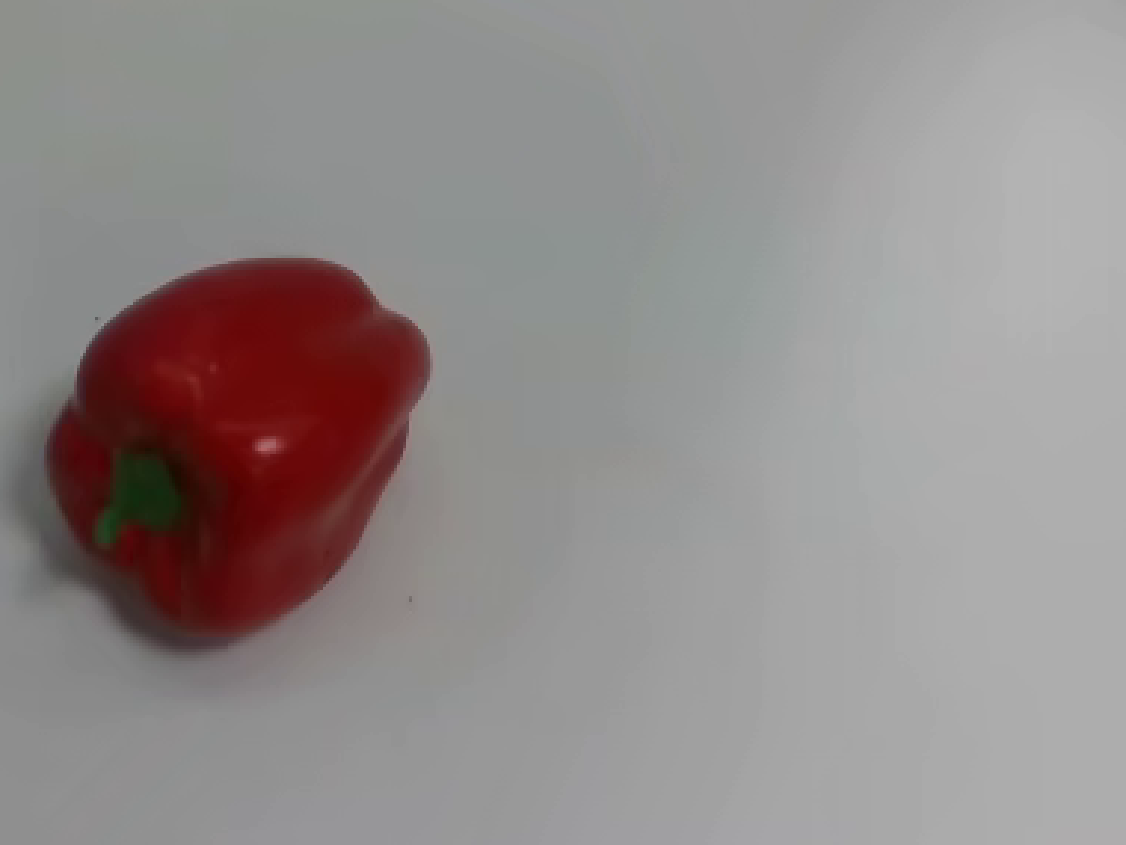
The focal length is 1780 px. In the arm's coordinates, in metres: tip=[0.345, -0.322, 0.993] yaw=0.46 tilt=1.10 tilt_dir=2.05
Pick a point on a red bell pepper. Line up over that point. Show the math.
Red bell pepper: at (238, 443)
Spot straight below the gripper: below the picture
Error right in the picture ≈ -0.048 m
Error up in the picture ≈ 0.169 m
Picture right, in the arm's axes = (cos(yaw), sin(yaw)) = (cos(0.46), sin(0.46)) = (0.896, 0.444)
Picture up, in the arm's axes = (-sin(yaw), cos(yaw)) = (-0.444, 0.896)
Move = error right × picture right + error up × picture up = -0.048 × (0.896, 0.444) + 0.169 × (-0.444, 0.896) = (-0.118, 0.130) m
Target = tip + move = (0.345, -0.322) + (-0.118, 0.130) = (0.227, -0.192) m
Length of the move = √((-0.118)² + 0.130²) = 0.176 m
Lined up to begin with (within 0.02 m)? 0.176 ≥ 0.02, so no
